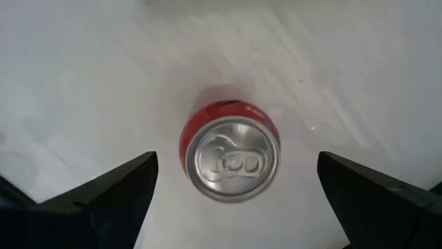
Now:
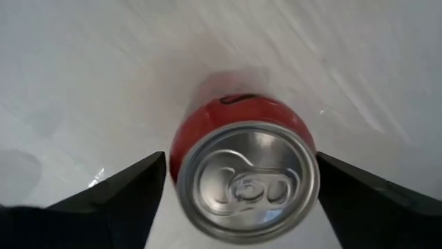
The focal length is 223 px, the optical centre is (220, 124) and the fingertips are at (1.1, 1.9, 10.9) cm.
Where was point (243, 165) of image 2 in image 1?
[229, 145]
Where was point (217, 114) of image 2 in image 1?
[212, 112]
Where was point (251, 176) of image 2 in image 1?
[234, 153]
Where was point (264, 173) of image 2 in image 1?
[243, 151]
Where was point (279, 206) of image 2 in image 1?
[254, 175]
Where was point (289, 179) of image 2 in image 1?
[259, 155]
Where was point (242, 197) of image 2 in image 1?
[228, 168]
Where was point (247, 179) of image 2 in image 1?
[232, 155]
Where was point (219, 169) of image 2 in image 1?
[213, 148]
